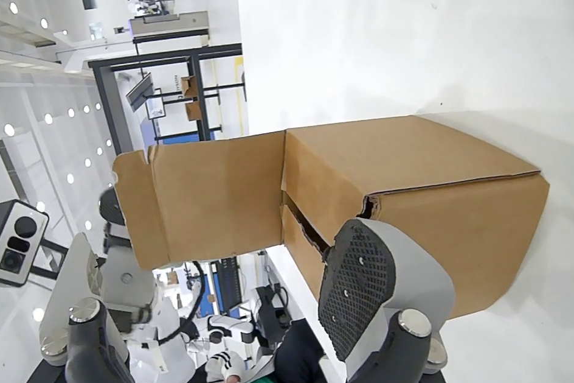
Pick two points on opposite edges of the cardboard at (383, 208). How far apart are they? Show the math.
Actual span ≈ 19.7 cm
Edge pixels: (114, 170), (534, 230)
Span in pixels = √((534 − 114)² + (230 − 170)²) = 424 px
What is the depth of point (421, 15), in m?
0.157
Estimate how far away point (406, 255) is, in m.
0.085
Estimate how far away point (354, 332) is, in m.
0.092
